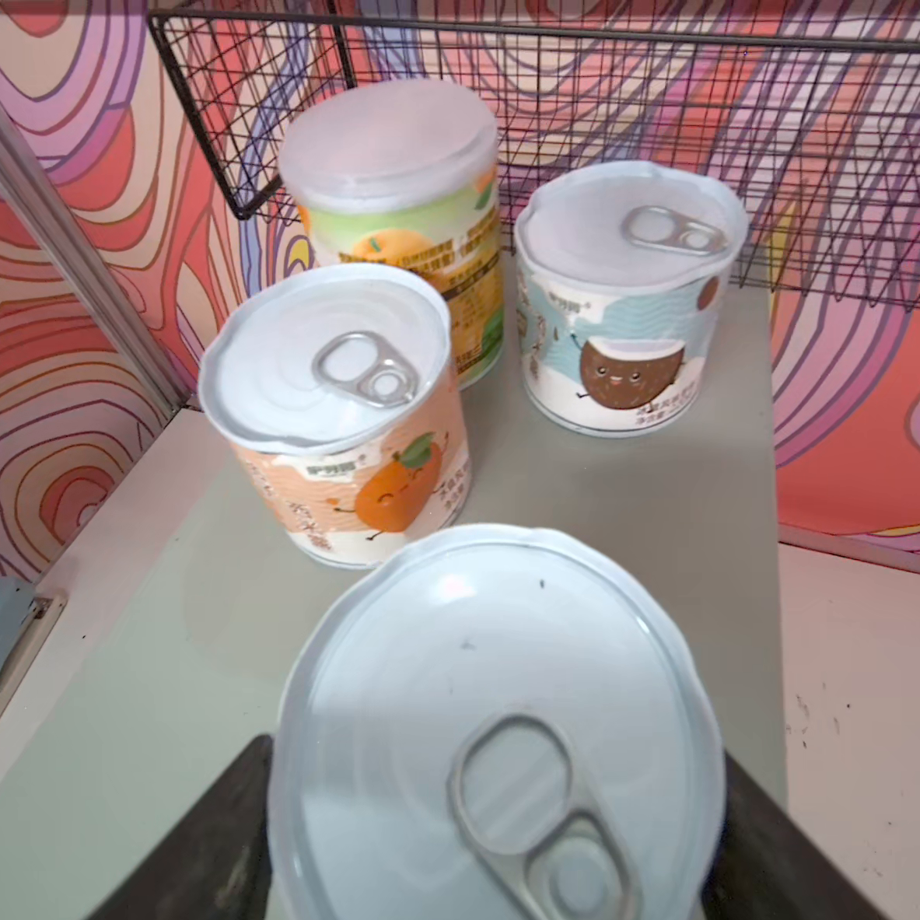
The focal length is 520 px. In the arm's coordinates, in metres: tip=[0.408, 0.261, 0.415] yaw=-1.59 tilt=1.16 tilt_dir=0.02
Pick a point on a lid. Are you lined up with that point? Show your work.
Lid: at (485, 662)
Spot straight below the gripper: (466, 764)
Offset right in the image ≈ 0.005 m
Offset up in the image ≈ 0.011 m
Image right, in the arm's axes = (cos(yaw), sin(yaw)) = (cos(-1.59), sin(-1.59)) = (-0.019, -1.000)
Image up, in the arm's axes = (-sin(yaw), cos(yaw)) = (1.000, -0.019)
Move = offset right · image right + offset up · image up = 0.005 · (-0.019, -1.000) + 0.011 · (1.000, -0.019) = (0.011, -0.005) m
Target = tip + move = (0.408, 0.261) + (0.011, -0.005) = (0.419, 0.256) m
Length of the move = √(0.011² + (-0.005)²) = 0.012 m
Lined up (within 0.02 m)? 0.012 < 0.02, so yes
